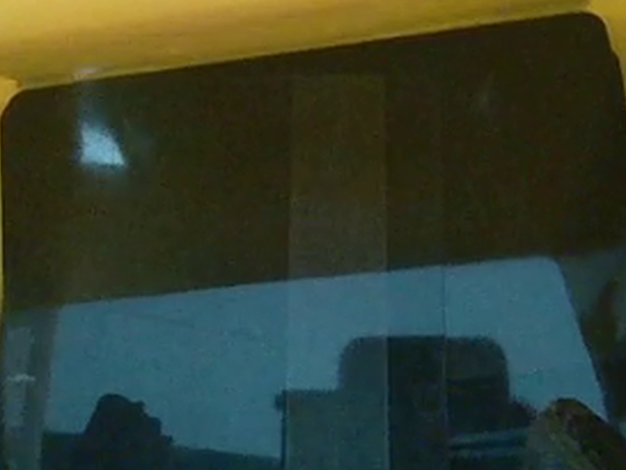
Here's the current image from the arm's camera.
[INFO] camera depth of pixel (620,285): 11.6 centimeters
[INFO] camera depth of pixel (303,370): 11.7 centimeters
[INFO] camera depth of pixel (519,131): 11.6 centimeters
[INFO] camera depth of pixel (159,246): 11.8 centimeters
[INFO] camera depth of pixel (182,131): 11.7 centimeters
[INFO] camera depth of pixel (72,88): 11.8 centimeters
